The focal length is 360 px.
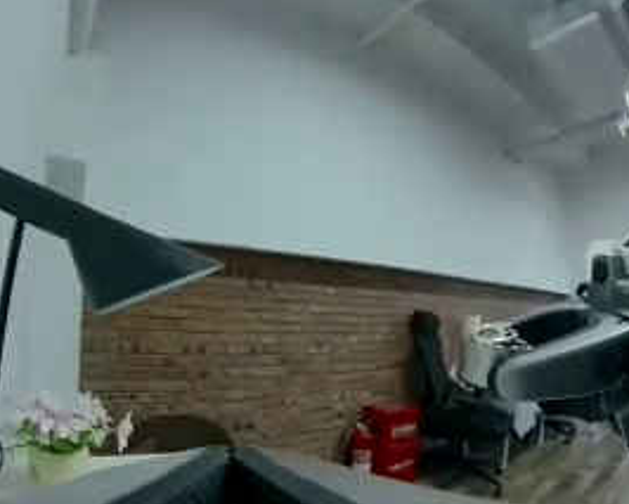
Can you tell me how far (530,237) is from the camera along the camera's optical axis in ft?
12.83

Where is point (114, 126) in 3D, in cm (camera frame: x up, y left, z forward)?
(62.5, 92.7, 148.2)

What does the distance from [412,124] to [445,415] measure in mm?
2174

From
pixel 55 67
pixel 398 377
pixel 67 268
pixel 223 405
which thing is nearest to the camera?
pixel 55 67

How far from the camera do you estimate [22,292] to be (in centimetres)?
86.5

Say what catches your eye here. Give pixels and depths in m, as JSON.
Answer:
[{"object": "small flower pot", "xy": [55, 424], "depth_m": 0.421}]

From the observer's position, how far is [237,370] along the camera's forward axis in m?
1.86

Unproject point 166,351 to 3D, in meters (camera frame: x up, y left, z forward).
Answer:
(-0.507, 0.732, 1.644)

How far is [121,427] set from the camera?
20.99 inches

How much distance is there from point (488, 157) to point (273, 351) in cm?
292.8

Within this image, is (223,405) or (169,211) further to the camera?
(223,405)

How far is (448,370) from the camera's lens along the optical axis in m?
2.89

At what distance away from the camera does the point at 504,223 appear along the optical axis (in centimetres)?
353.9

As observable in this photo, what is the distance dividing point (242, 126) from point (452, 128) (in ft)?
7.01

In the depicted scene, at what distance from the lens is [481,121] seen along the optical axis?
3.58 meters

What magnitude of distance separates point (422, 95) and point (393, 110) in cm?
48.6

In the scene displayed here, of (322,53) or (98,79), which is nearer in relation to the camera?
(98,79)

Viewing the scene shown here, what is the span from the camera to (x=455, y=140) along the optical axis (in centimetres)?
319.2
